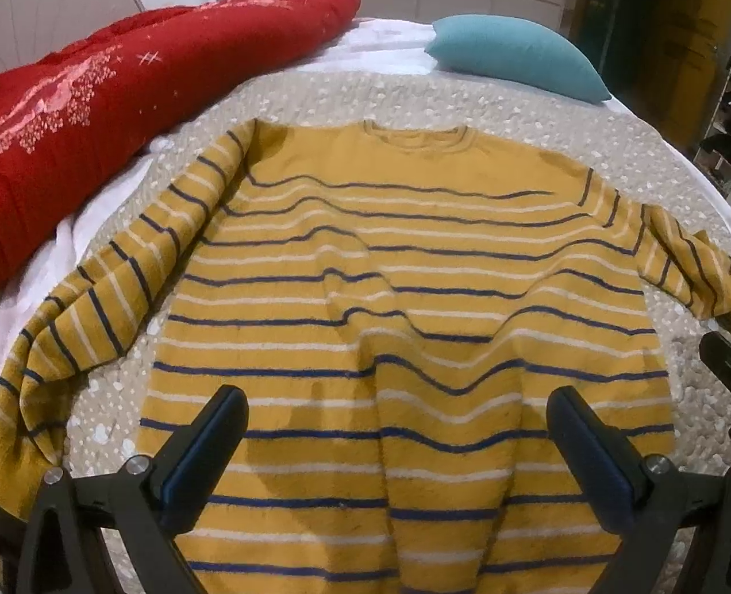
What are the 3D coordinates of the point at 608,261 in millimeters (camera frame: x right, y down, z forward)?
(202, -28, 245)

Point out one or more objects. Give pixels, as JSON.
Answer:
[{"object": "red duvet", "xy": [58, 129]}, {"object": "yellow sweater", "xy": [403, 290]}]

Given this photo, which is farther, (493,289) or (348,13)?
(348,13)

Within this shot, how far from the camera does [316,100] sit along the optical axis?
0.479 m

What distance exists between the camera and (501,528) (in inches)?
5.80

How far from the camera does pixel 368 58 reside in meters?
0.705

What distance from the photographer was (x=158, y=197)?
28.8 centimetres

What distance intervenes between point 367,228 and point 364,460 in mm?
188

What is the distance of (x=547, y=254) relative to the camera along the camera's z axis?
269 millimetres

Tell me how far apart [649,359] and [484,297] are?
0.461 ft

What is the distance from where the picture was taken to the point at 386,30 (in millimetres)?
924

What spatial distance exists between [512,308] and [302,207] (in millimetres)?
192

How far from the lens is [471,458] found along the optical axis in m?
0.156

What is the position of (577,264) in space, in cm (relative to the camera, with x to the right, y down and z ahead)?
(16.2, -2.4, 23.6)

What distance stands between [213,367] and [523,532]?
20.7 cm

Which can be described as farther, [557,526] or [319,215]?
[319,215]

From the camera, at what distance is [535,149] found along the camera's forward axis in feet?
1.245

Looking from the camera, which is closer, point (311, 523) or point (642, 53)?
point (311, 523)
